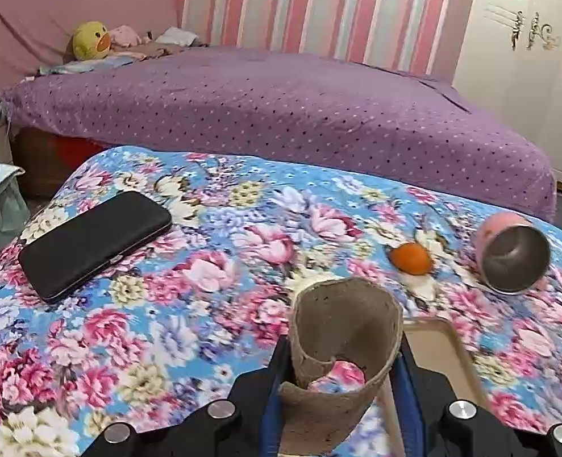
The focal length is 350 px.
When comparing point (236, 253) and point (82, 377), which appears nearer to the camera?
point (82, 377)

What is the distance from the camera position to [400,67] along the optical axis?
8.358ft

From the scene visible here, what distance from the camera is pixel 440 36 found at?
2.333 metres

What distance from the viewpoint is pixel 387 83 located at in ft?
4.912

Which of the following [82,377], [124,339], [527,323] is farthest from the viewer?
[527,323]

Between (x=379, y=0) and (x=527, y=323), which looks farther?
(x=379, y=0)

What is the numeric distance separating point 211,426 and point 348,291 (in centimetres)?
6.3

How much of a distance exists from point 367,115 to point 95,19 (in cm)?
175.9

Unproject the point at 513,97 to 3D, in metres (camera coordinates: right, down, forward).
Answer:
(1.561, -0.963, 1.928)

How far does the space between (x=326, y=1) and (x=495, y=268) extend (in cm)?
277.1

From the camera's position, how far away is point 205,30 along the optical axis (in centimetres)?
261.4

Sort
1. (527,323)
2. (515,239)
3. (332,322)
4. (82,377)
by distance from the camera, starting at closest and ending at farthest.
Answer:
1. (332,322)
2. (82,377)
3. (527,323)
4. (515,239)

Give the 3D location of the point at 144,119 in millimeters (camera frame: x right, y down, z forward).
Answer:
(-428, -336, 994)

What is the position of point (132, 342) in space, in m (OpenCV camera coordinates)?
(-0.108, 0.077, 0.225)

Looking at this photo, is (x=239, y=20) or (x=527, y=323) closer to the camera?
(x=527, y=323)

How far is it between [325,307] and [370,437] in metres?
0.124

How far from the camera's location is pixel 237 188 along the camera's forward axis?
1.330 ft

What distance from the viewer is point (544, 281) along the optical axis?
12.34 inches

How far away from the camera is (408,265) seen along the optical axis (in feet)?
1.014

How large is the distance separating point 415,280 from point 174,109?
89.6cm

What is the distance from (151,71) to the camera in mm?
1268

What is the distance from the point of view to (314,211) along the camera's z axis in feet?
1.251

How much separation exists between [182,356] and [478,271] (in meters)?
0.297
